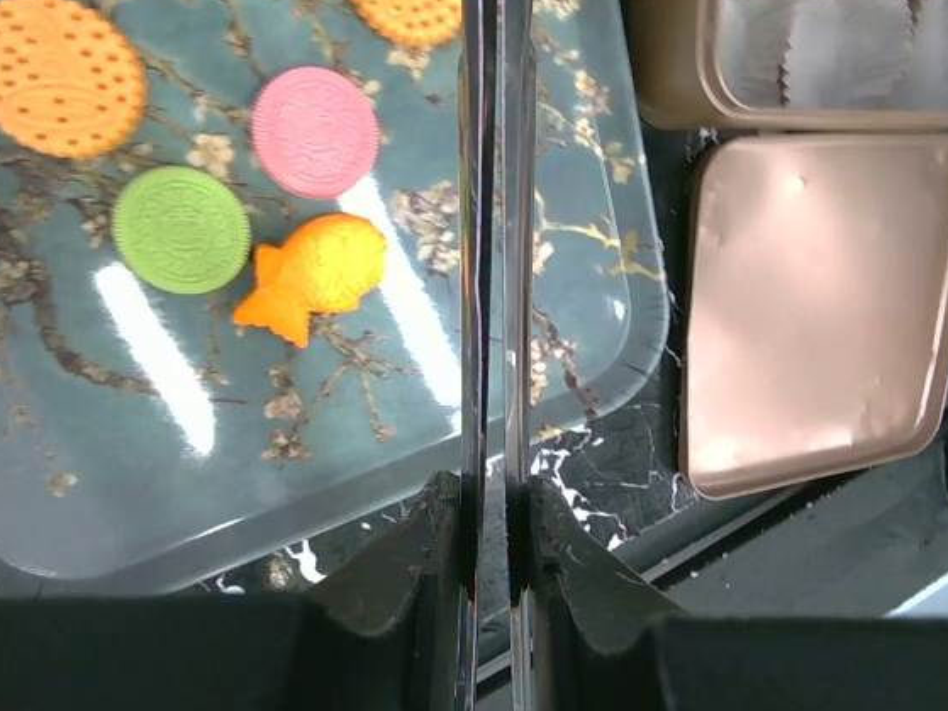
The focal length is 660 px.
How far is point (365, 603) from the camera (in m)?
0.072
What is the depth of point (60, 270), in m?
0.229
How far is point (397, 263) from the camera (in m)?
0.269
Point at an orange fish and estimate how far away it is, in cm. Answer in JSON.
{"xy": [329, 262], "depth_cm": 24.2}
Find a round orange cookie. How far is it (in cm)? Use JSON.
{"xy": [55, 75], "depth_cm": 20.4}
